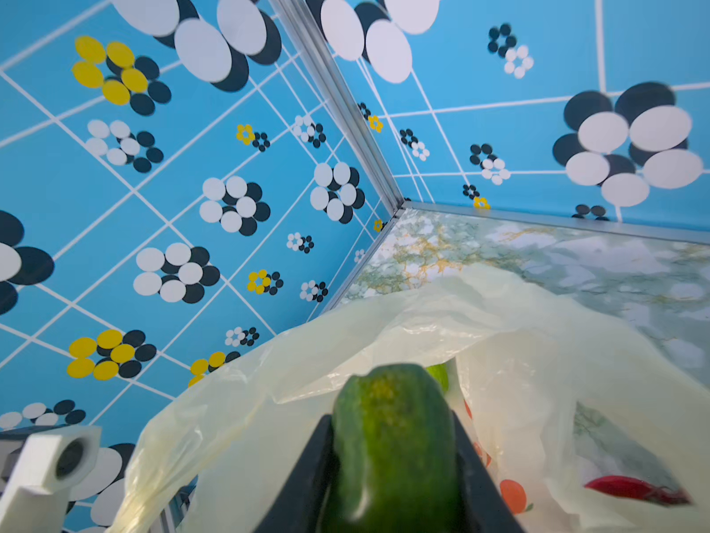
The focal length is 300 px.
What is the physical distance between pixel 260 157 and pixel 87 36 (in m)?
0.244

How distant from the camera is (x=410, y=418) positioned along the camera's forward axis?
0.234 feet

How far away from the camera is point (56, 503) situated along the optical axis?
21.1 centimetres

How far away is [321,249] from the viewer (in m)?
0.689

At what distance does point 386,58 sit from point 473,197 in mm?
296

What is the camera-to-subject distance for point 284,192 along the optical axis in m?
0.605

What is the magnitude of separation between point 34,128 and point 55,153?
29 millimetres

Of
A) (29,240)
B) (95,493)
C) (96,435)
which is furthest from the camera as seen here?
(95,493)

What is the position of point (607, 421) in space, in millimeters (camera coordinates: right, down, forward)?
(267, 154, 294)

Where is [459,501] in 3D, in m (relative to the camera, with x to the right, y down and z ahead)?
(0.024, 0.050, 0.067)

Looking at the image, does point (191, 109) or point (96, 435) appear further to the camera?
point (191, 109)

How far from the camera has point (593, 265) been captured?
0.391 meters

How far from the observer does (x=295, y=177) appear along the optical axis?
0.613 m

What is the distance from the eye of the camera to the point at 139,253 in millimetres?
486

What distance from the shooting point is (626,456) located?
272 millimetres

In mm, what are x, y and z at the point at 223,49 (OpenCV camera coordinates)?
(-208, -328, 491)

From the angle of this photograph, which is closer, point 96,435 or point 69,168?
point 96,435

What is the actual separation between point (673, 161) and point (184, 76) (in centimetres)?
68.3

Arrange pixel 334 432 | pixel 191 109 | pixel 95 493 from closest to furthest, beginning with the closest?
pixel 334 432 → pixel 191 109 → pixel 95 493

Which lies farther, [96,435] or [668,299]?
[668,299]

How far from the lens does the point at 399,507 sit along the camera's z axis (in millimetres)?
65

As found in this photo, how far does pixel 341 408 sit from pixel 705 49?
451 mm

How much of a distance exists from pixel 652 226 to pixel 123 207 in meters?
0.764
